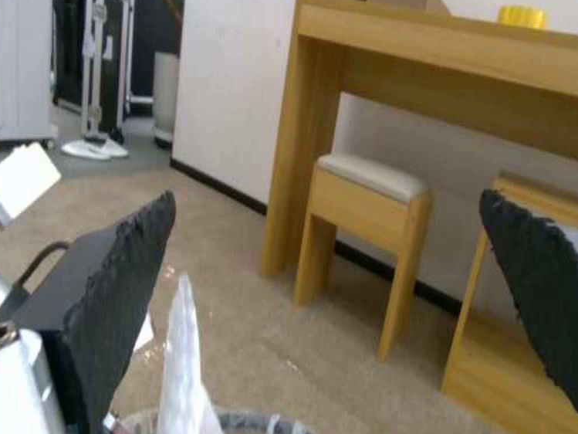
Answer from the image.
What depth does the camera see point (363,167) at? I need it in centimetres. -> 116.3 centimetres
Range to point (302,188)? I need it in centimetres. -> 144.8 centimetres
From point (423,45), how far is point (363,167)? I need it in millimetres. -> 311 millimetres
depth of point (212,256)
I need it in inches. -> 57.5 inches
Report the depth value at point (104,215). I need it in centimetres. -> 158.5 centimetres
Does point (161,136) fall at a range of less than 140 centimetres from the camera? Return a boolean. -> False
